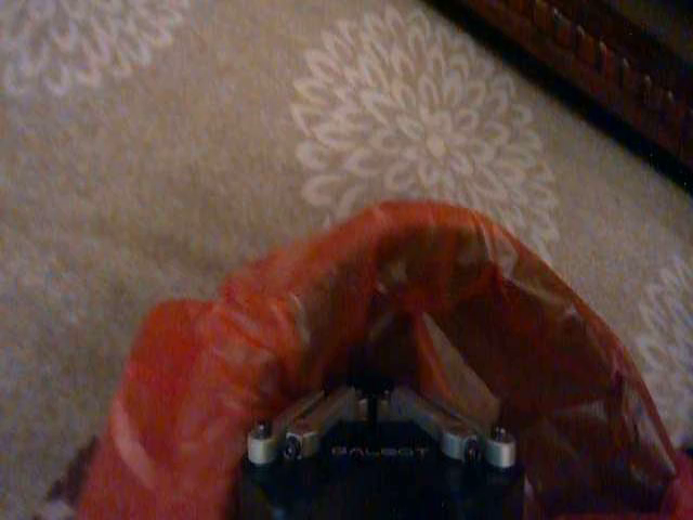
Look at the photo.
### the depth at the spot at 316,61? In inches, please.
21.1

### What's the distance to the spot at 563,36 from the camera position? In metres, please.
0.534

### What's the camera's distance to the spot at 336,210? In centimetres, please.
47.0

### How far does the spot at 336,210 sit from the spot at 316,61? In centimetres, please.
19.3

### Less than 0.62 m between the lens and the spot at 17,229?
yes

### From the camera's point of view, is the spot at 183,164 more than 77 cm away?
no

